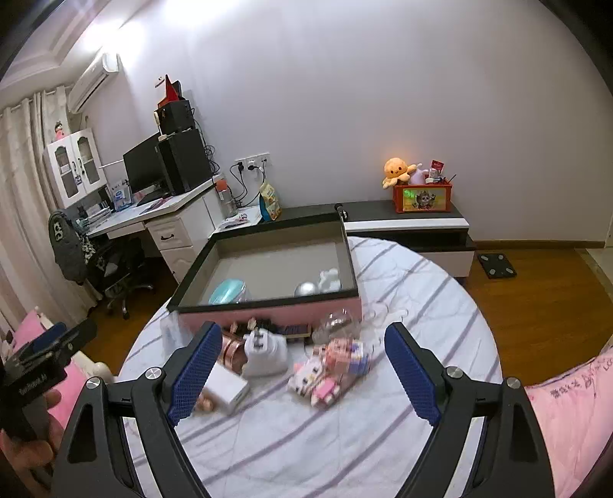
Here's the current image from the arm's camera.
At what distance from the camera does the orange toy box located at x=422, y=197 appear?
~1.124 m
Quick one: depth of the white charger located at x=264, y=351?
~0.240 m
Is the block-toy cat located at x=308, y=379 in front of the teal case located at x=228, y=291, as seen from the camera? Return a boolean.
True
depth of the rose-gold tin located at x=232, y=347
~0.259 m
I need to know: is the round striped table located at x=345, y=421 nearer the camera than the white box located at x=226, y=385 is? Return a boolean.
True
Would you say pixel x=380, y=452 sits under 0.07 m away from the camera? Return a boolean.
False
